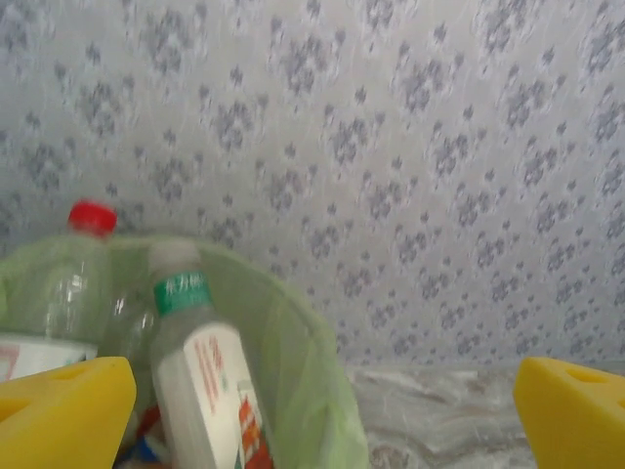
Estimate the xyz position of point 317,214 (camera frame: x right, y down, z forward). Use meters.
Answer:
(0.001, -0.024, 0.440)

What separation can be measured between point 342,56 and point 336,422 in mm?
294

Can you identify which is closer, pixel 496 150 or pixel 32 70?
pixel 32 70

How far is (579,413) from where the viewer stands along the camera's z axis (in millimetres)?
71

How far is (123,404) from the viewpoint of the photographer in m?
0.091

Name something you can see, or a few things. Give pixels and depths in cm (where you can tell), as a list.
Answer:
- red cap [91, 219]: 28.9 cm
- green band [183, 291]

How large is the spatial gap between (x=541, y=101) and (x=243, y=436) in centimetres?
41.4

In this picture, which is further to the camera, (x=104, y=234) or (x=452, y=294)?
(x=452, y=294)

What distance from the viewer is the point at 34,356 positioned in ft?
0.768

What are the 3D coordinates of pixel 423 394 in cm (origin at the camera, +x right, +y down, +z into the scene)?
(16.3, 24.4, 58.5)

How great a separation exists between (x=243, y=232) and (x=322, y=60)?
0.203 meters

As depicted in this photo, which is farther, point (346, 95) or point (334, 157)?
point (334, 157)

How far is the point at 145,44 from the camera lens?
0.314 meters

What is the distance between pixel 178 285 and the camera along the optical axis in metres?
0.292

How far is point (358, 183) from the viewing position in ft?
1.384

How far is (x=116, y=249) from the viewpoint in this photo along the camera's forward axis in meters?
0.318

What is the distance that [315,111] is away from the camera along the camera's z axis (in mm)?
368

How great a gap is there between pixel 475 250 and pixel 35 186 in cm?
51.0
